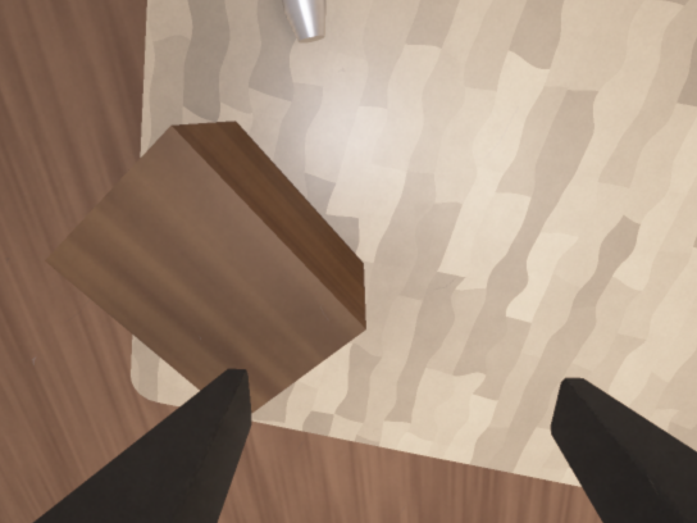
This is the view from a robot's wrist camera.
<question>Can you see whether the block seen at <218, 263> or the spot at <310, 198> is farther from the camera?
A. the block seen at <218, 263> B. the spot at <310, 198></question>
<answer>B</answer>
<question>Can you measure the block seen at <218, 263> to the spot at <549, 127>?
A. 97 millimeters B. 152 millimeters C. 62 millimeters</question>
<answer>A</answer>
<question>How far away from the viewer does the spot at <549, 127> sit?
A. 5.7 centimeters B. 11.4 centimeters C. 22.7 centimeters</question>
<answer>B</answer>
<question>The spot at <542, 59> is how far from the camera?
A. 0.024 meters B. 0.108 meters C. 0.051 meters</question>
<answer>B</answer>
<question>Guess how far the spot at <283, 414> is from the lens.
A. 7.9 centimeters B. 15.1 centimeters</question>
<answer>B</answer>
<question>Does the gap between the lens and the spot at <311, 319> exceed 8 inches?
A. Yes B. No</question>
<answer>B</answer>
